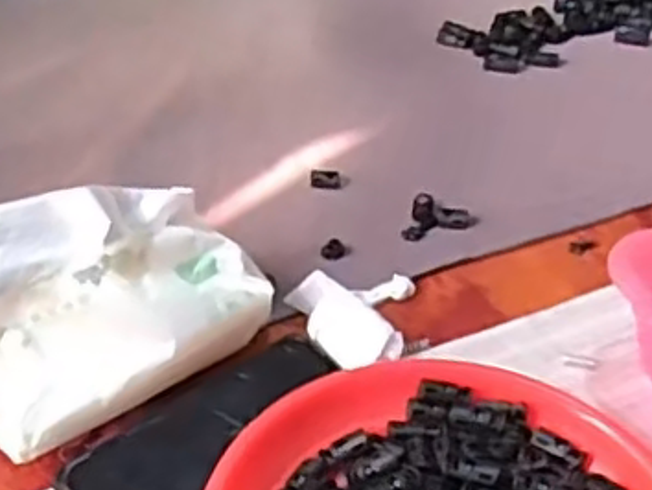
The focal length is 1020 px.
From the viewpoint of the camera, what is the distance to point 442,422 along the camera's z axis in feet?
1.70

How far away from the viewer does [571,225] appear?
2.195 ft

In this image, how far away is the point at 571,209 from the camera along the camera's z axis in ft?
2.24

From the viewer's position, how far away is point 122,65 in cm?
81.3

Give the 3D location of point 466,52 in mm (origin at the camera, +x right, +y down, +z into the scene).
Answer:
(112, -154, 836)

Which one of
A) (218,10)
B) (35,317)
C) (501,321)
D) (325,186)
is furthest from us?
(218,10)

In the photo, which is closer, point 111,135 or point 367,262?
point 367,262

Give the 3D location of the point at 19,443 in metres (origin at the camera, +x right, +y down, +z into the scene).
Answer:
(-0.149, 0.096, 0.488)

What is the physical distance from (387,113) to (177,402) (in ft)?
1.03

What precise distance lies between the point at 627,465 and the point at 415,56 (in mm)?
422

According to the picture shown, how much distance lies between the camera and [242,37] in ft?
2.79

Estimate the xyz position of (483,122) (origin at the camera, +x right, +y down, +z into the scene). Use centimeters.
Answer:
(11.4, -8.9, 75.9)

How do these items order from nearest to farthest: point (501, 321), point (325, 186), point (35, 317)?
1. point (35, 317)
2. point (501, 321)
3. point (325, 186)

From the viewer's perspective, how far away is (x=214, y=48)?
2.738 ft

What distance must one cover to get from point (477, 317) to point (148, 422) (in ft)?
0.67

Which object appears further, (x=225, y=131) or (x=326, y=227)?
(x=225, y=131)

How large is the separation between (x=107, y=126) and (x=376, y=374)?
329 millimetres

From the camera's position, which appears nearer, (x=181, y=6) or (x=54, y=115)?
(x=54, y=115)

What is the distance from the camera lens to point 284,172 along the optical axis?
0.71 metres

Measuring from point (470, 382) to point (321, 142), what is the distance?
26.8 centimetres

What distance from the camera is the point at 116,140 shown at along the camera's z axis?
2.436 ft

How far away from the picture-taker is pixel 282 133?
2.465 ft
